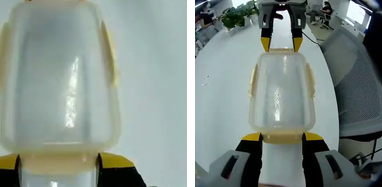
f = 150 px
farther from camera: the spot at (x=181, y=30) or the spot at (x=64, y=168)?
spot at (x=181, y=30)
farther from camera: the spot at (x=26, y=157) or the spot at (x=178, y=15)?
spot at (x=178, y=15)
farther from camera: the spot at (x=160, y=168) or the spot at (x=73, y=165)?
spot at (x=160, y=168)
